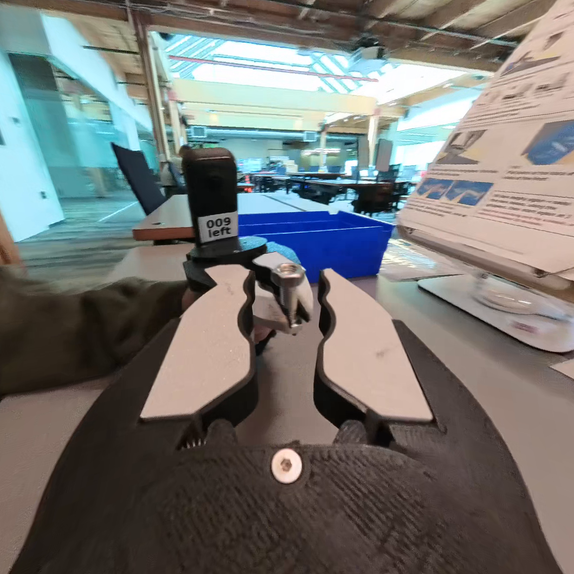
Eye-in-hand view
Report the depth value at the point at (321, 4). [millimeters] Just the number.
4091
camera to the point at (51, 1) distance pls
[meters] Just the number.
3.452
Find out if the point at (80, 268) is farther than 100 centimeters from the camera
yes
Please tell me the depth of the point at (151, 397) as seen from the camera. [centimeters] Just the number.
6.6
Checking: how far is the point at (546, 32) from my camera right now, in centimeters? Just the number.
37.3
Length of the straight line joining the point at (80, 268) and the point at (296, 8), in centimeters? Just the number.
497.5
